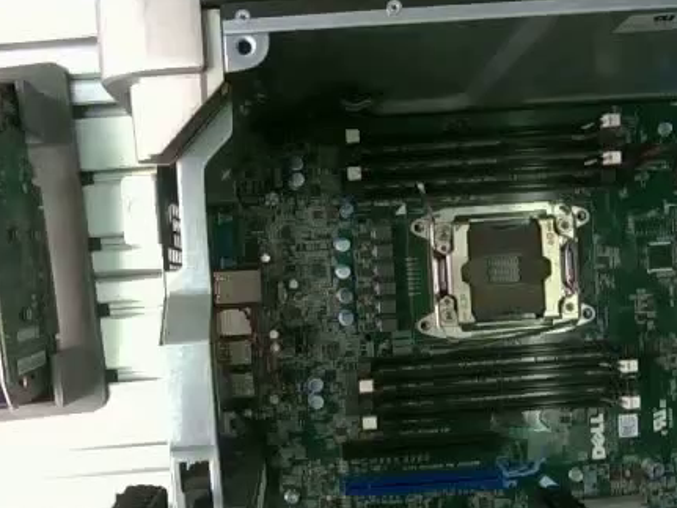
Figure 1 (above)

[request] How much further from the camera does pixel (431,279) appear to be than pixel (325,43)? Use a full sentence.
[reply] Pixel (431,279) sits deeper in the scene than pixel (325,43), by 12.9 centimetres.
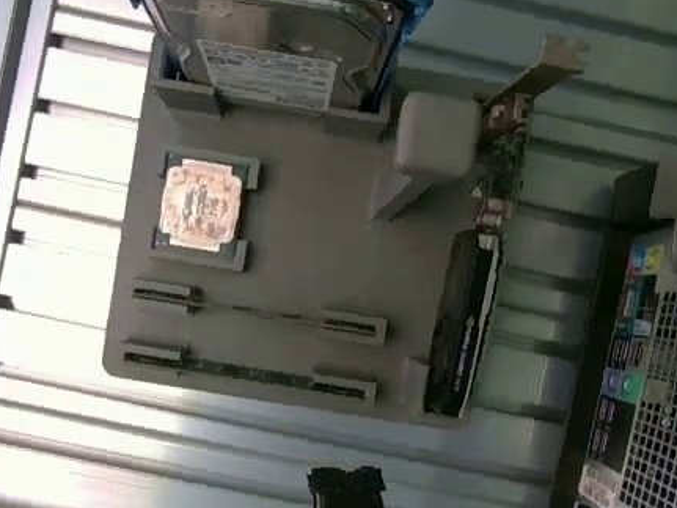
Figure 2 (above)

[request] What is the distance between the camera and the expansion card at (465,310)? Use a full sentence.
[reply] The image puts the expansion card at (465,310) at a depth of 29.2 centimetres.
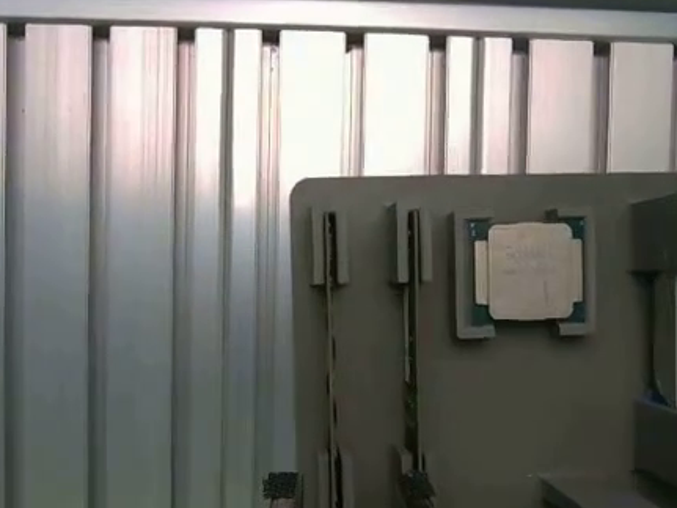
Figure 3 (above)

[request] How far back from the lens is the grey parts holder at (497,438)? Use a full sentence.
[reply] The grey parts holder at (497,438) sits 28.6 centimetres from the camera.
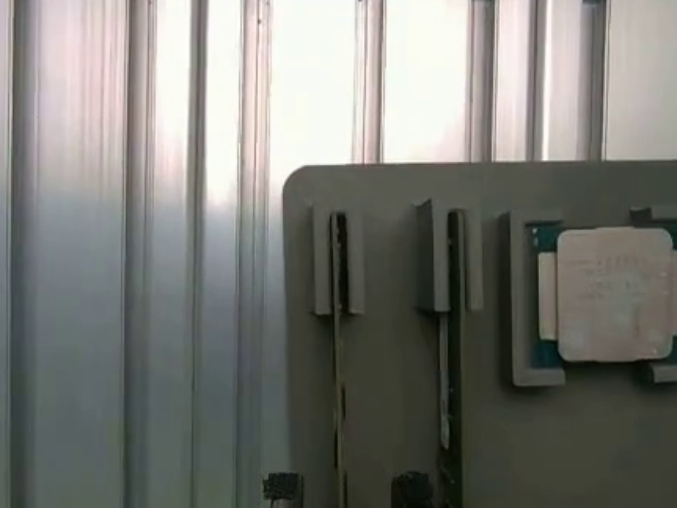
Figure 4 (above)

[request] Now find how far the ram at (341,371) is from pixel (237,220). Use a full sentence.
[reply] As the crow flies, pixel (237,220) to the ram at (341,371) is 6.3 centimetres.
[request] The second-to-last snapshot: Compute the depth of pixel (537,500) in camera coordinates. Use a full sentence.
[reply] Along the camera's viewing axis, pixel (537,500) is 28.6 centimetres out.
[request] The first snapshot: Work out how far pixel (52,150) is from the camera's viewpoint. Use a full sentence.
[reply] The range from the camera to pixel (52,150) is 35.8 centimetres.
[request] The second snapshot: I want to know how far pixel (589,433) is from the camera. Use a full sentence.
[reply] The estimated depth of pixel (589,433) from the camera is 35.5 centimetres.
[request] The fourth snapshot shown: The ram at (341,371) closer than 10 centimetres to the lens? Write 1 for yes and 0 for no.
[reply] 0
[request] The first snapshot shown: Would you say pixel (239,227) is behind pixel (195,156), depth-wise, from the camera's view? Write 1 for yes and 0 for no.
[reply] 1
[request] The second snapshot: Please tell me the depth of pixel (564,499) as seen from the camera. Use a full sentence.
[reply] In camera coordinates, pixel (564,499) has a depth of 35.5 centimetres.
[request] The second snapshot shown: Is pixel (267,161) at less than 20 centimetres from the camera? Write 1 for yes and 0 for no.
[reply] 0
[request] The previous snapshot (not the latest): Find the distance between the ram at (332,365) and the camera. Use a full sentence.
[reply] The z-distance from the camera to the ram at (332,365) is 27.9 centimetres.
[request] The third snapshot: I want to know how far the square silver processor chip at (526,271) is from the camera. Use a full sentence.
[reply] The range from the camera to the square silver processor chip at (526,271) is 27.8 centimetres.
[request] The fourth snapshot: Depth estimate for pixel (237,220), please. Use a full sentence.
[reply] Judging by eye, pixel (237,220) is 21.4 centimetres from the camera.
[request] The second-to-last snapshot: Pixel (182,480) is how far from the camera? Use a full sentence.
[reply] Measured from the camera, pixel (182,480) is 28.0 centimetres away.
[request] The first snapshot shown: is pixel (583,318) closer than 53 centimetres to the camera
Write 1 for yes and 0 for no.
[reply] 1
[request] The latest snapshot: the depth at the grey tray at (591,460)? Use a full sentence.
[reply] The range from the camera to the grey tray at (591,460) is 21.1 centimetres.
